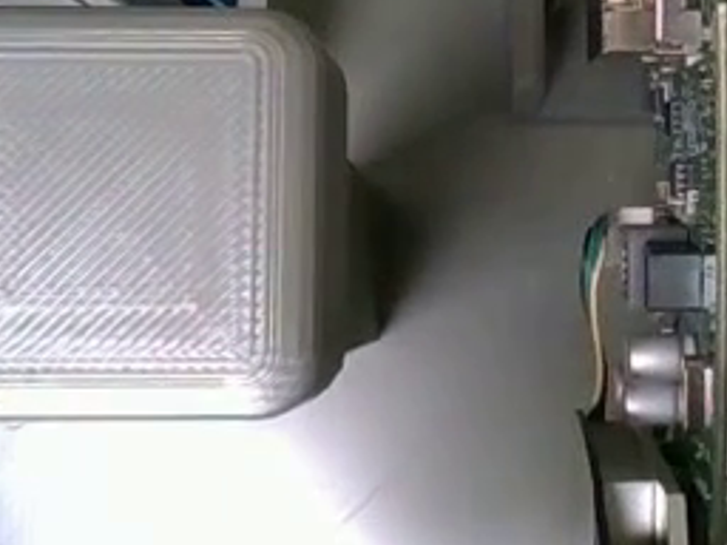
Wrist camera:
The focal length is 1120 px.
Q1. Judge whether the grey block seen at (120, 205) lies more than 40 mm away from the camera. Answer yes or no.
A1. yes

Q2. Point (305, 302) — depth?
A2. 72 mm

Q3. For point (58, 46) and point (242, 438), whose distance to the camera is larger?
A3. point (242, 438)

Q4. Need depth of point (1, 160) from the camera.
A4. 75 mm

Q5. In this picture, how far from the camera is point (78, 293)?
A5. 74 mm

